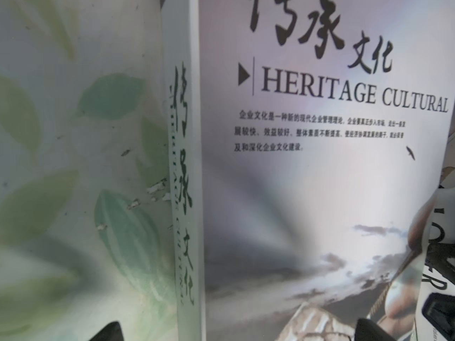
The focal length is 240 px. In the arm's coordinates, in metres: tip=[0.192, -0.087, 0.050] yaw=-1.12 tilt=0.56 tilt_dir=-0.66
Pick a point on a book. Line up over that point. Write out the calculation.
Book: pixel (311, 60)
Where the gripper would land: (232, 326)
Gap right in the image ≈ 0.035 m
Gap up in the image ≈ 0.097 m
Image right, in the arm's axes = (cos(yaw), sin(yaw)) = (cos(-1.12), sin(-1.12)) = (0.436, -0.900)
Image up, in the arm's axes = (-sin(yaw), cos(yaw)) = (0.900, 0.436)
Move = gap right * image right + gap up * image up = 0.035 * (0.436, -0.900) + 0.097 * (0.900, 0.436) = (0.103, 0.011) m
New position = tip + move = (0.192, -0.087) + (0.103, 0.011) = (0.295, -0.076) m
Distance to move = sqrt(0.103^2 + 0.011^2) = 0.104 m
Already lined up (within 0.02 m)? 0.104 >= 0.02, so no
